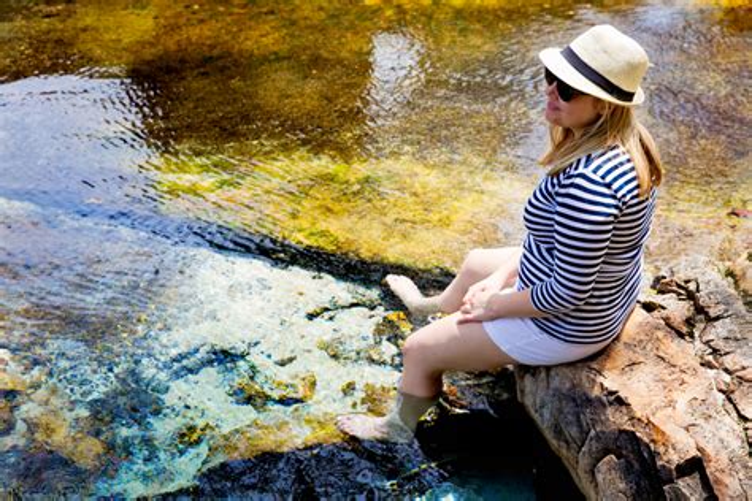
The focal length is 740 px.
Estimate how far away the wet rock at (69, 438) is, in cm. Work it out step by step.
Edges: (27, 418), (101, 461)
True size ≈ 37.8 cm
Size in pixels = √((101 - 27)² + (461 - 418)²) = 86 px
Depth = focal length × true size / size in pixels = 740 × 37.8 / 86 = 325.3 cm
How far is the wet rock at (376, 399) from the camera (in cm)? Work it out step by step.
Edges: (361, 400), (395, 399)
True size ≈ 16.2 cm
Size in pixels = √((395 - 361)² + (400 - 399)²) = 34 px
Depth = focal length × true size / size in pixels = 740 × 16.2 / 34 = 352.6 cm
